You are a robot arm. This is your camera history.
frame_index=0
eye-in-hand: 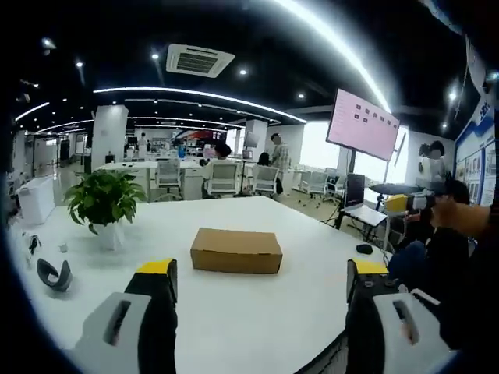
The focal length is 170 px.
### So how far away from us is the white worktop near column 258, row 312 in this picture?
35 centimeters

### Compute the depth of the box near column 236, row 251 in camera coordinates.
48 centimeters

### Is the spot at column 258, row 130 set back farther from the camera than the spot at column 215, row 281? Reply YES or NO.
YES

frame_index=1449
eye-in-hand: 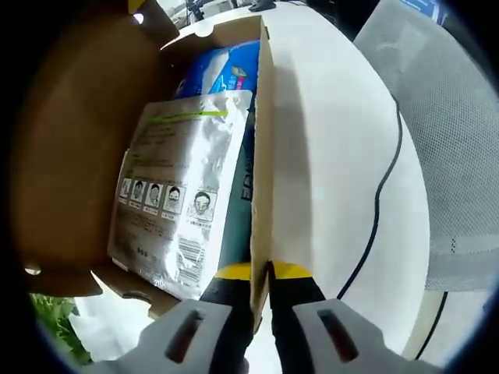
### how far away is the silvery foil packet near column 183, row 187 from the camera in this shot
10 centimeters

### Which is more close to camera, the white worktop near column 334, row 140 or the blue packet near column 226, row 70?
the blue packet

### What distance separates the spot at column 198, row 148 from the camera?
10 centimeters

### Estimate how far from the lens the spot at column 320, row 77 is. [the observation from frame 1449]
17 centimeters

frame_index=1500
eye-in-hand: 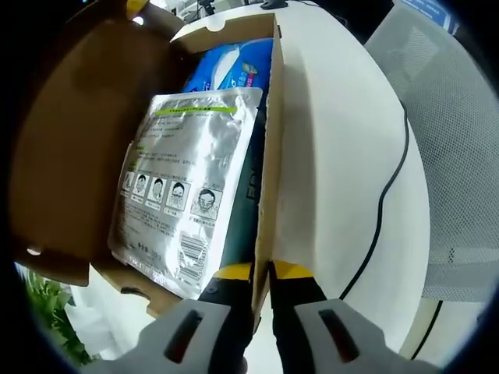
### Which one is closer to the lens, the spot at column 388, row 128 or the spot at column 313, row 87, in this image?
the spot at column 388, row 128

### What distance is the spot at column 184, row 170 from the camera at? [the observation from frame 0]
297 centimeters

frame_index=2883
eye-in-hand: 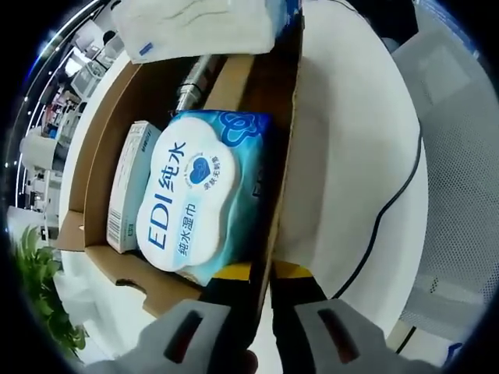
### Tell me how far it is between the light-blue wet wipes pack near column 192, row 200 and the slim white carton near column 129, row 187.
7 centimeters

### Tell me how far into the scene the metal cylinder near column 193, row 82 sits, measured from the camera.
15 centimeters

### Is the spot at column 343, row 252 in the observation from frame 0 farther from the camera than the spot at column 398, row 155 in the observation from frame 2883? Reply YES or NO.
YES

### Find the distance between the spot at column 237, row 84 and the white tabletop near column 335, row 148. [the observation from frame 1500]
11 centimeters

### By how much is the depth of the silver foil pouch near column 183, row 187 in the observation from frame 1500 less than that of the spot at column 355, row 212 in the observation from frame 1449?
3 centimeters

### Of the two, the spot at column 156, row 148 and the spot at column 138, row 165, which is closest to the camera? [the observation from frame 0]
the spot at column 138, row 165

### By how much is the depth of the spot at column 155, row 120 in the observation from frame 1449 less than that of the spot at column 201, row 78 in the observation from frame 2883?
4 centimeters

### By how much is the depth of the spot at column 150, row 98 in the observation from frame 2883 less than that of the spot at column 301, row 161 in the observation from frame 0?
575 centimeters

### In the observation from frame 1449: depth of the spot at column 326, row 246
13 centimeters

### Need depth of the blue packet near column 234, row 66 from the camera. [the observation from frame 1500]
12 centimeters

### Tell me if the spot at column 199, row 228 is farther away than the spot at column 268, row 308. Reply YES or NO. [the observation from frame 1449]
NO

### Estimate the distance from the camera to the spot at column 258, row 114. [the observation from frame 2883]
11 centimeters

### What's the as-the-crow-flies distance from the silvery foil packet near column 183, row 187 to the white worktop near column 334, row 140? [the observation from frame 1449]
14 centimeters

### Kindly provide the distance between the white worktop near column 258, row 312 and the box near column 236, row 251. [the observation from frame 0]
20 centimeters

